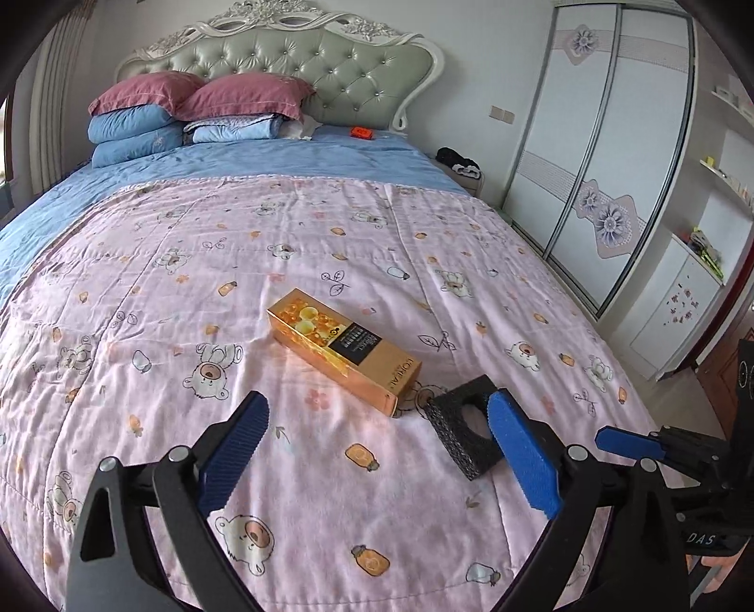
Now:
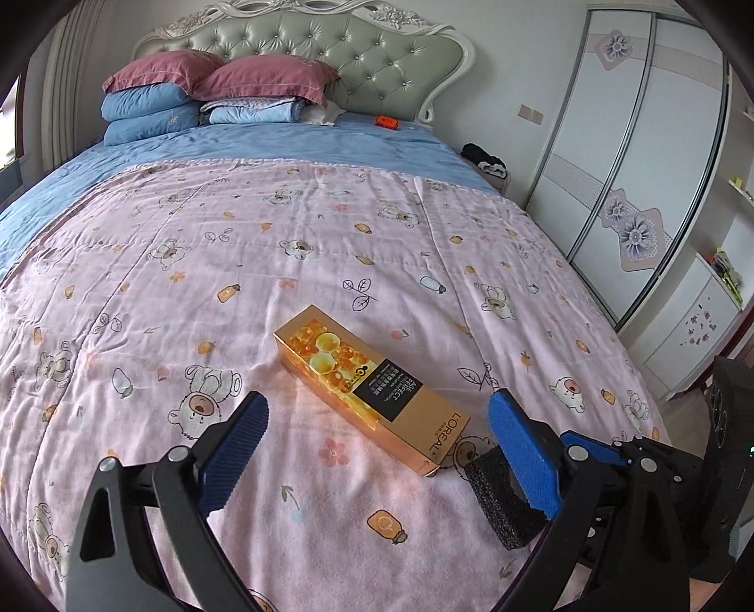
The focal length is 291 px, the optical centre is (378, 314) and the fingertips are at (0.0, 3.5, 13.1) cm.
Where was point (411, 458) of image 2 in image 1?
[378, 399]
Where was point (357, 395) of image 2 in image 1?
[331, 348]
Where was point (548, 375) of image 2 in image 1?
[503, 341]
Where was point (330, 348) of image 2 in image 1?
[310, 317]
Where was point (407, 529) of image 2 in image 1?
[379, 459]
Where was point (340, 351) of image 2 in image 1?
[318, 319]
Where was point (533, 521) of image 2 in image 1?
[490, 452]
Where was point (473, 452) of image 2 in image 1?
[432, 397]
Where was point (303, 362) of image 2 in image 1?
[290, 328]
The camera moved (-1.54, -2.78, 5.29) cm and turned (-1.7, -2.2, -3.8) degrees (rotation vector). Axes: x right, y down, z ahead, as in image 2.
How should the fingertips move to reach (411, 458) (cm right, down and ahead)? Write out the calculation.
In image 1: (378, 399)
Lens distortion: too large to triangulate
Depth by eye ≈ 14.6 cm
Right of the camera ≈ 1.8 cm
Down from the camera ≈ 7.9 cm
Offset = (right, down, depth) - fingertips = (1.8, 7.9, 14.6) - (0.0, 3.5, 13.1) = (1.8, 4.4, 1.5) cm
Between the fingers? no
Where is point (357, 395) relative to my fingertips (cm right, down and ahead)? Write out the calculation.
In image 1: (331, 348)
Lens distortion: small
Corrected for the turn = (331, 348) rotated by (1.7, 2.2, 3.8) degrees = (341, 336)
Parallax in y = 336 - 395 = -59 px
Pixels from centre = 336 - 314 = 22 px
Depth = (focal length · move down - pixels from centre · move ahead) / parallax = (291 · (-2.78) - 22 · 5.29) / (-59) = (-808.98 - 116.38) / (-59) = -925.36 / (-59) = 15.7 cm
Right of the camera = (x - centre x) · depth / focal length = (357 - 378) · 15.7 / 291 = -1.1 cm
Down from the camera = (y - centre y) · depth / focal length = (395 - 314) · 15.7 / 291 = 4.4 cm
Offset = (right, down, depth) - fingertips = (-1.1, 4.4, 15.7) - (0.0, 3.5, 13.1) = (-1.1, 0.9, 2.6) cm
Between the fingers? no
